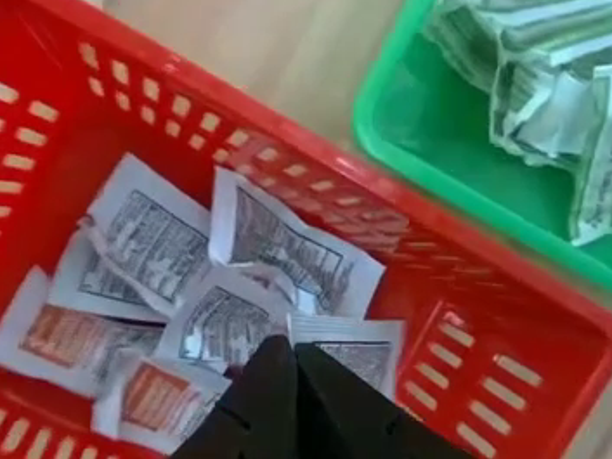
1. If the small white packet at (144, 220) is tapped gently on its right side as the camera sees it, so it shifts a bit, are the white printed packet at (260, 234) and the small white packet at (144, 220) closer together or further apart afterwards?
further apart
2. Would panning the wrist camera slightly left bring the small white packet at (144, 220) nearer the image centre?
yes
